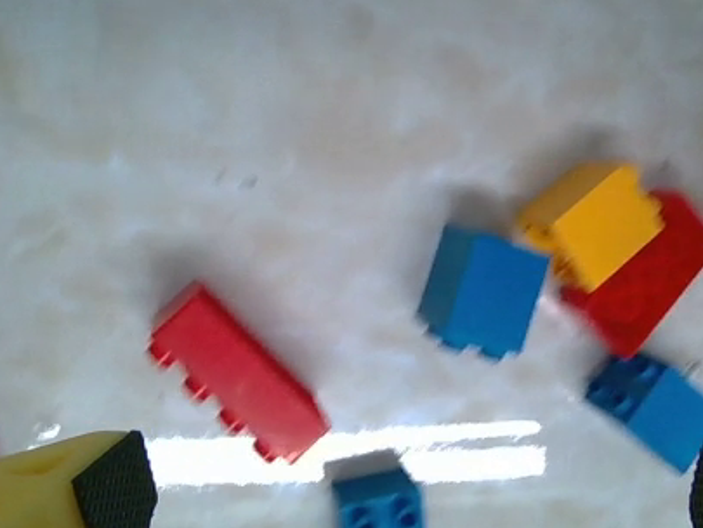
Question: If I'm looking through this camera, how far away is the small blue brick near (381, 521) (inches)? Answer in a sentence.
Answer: The small blue brick near (381, 521) is at a depth of 10.1 in.

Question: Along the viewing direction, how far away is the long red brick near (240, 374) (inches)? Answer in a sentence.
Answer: The long red brick near (240, 374) lies at roughly 8.8 in from the camera.

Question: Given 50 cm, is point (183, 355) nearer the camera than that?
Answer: yes

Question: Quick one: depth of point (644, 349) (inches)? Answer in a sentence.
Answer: In camera coordinates, point (644, 349) has a depth of 11.6 in.

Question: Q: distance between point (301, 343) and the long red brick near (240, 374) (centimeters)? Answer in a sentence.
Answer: Taking depth into account, point (301, 343) and the long red brick near (240, 374) are 3.9 cm apart.

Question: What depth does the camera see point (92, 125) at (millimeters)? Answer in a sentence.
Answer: In camera coordinates, point (92, 125) has a depth of 233 mm.

